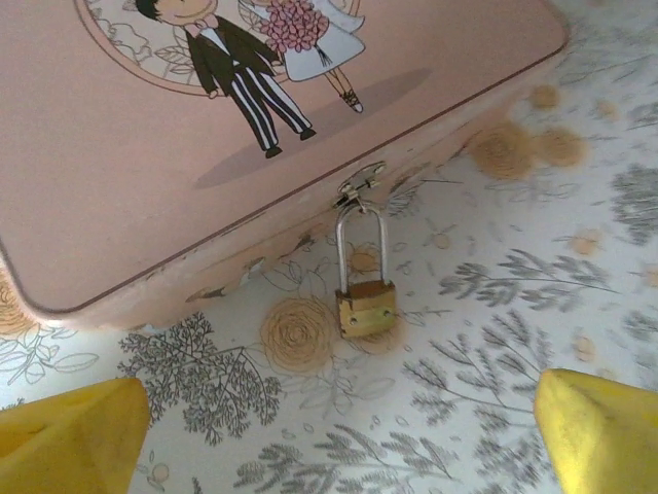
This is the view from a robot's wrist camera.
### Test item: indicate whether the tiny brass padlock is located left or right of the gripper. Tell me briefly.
Hmm, right.

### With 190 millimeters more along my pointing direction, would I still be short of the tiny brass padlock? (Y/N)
N.

